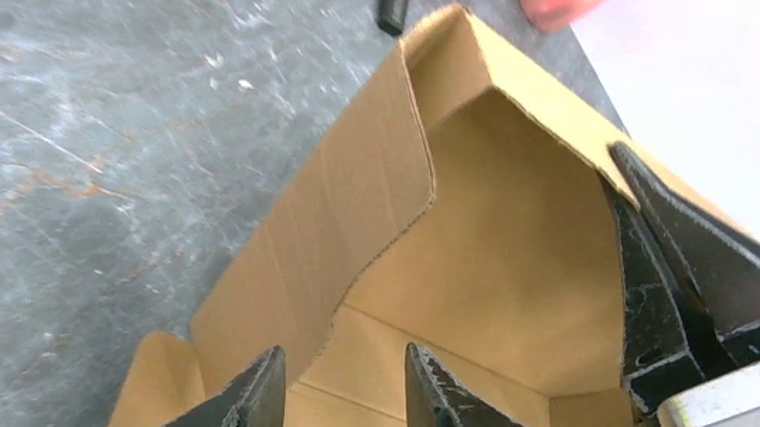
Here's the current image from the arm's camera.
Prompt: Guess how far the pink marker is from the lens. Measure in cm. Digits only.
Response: 46.9

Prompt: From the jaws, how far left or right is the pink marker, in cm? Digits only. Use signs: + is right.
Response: 4.2

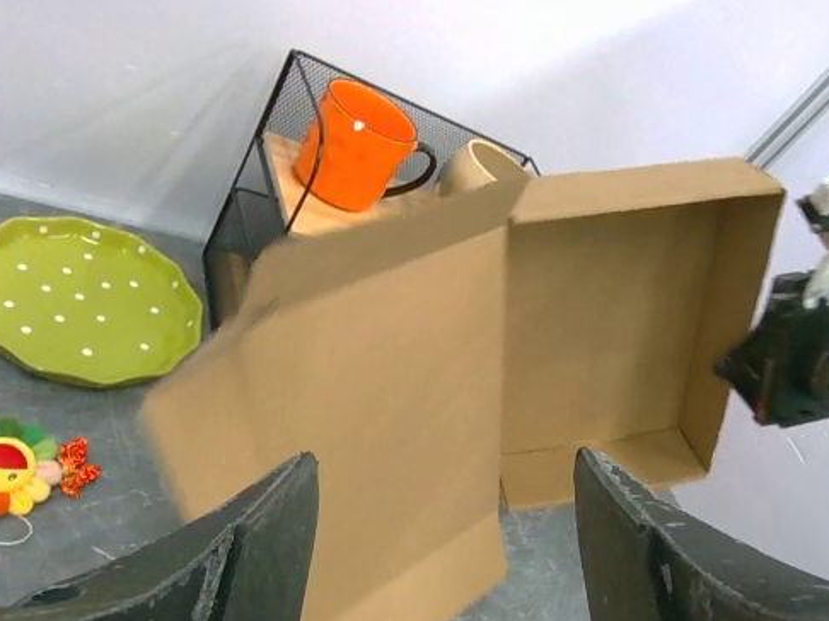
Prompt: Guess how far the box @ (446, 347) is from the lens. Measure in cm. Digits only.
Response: 42.0

